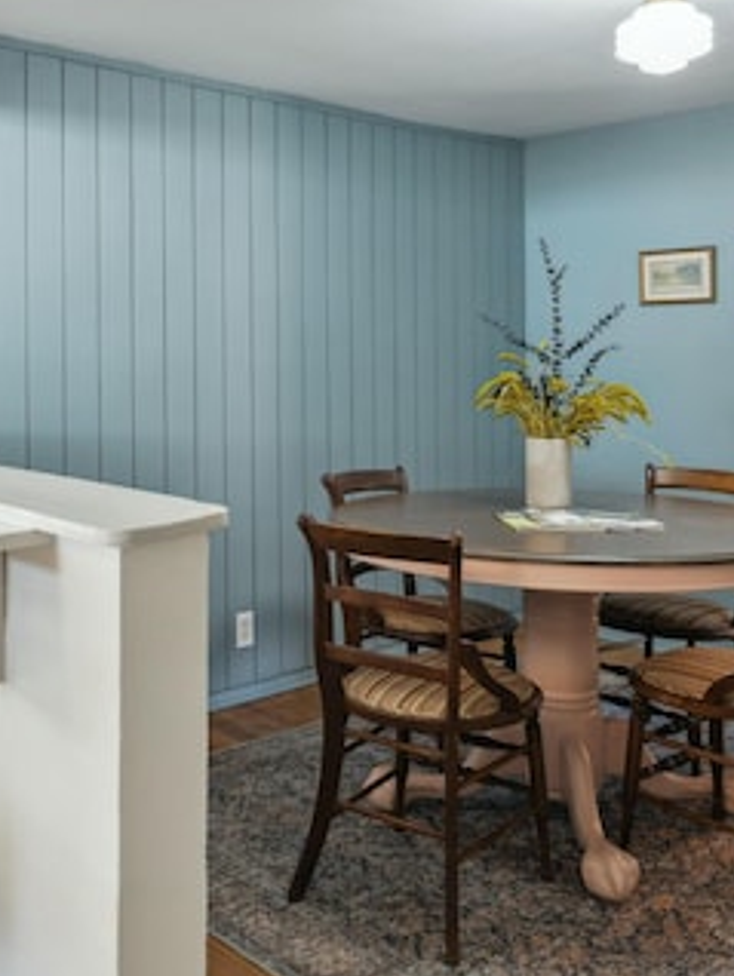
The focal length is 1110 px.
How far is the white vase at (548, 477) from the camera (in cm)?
308.6
